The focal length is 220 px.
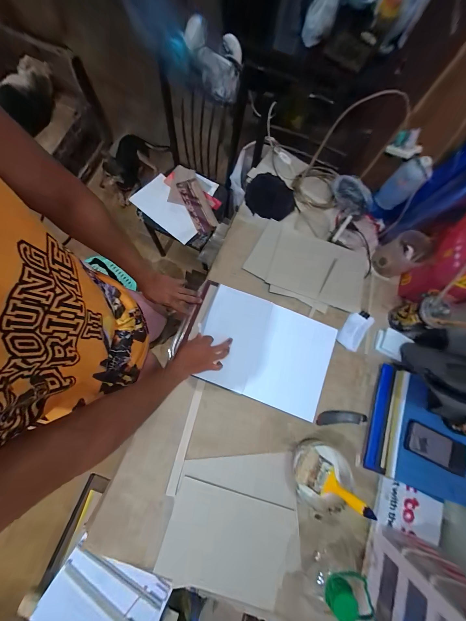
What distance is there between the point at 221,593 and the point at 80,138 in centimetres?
229.2

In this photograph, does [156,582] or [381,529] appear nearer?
[381,529]

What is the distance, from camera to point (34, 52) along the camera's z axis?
1.202 metres

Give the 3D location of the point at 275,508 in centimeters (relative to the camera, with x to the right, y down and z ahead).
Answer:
(10.7, 50.1, 55.4)

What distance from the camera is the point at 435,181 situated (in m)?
0.589

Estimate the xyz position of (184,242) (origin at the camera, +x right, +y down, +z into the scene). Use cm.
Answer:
(-23.7, -33.2, 106.3)

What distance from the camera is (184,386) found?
0.624 metres

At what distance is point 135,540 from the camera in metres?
0.529

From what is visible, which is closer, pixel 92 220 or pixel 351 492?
pixel 92 220

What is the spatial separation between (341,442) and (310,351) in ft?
0.836

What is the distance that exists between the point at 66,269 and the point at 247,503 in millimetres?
649

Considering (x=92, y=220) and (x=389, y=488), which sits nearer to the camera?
(x=92, y=220)

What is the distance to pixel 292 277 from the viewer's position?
0.692m

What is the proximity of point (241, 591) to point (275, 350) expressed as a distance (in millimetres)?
556

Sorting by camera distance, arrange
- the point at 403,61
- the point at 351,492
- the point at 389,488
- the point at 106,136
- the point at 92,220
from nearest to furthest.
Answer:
the point at 92,220 < the point at 351,492 < the point at 389,488 < the point at 403,61 < the point at 106,136

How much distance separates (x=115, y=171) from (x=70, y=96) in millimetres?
539

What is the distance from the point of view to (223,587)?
50.3 centimetres

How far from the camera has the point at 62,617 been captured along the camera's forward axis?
1118 mm

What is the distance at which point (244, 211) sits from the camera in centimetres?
75.5

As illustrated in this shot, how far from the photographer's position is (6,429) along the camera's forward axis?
21.4 centimetres

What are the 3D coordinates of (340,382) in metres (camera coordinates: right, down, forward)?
(0.322, 0.215, 0.659)

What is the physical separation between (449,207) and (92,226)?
0.887 metres

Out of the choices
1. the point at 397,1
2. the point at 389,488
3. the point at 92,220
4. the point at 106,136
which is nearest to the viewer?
the point at 92,220
